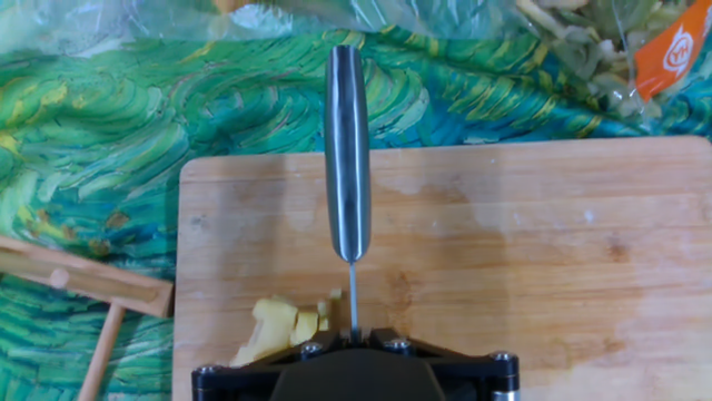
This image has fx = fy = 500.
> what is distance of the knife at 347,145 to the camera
16.9 centimeters
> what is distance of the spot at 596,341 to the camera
28.0 centimeters
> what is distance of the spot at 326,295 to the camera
29.4 centimeters
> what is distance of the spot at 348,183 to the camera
17.0 centimeters
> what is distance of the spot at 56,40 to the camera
34.6 centimeters
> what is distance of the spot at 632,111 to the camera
31.1 centimeters
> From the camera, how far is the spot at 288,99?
33.4 centimeters
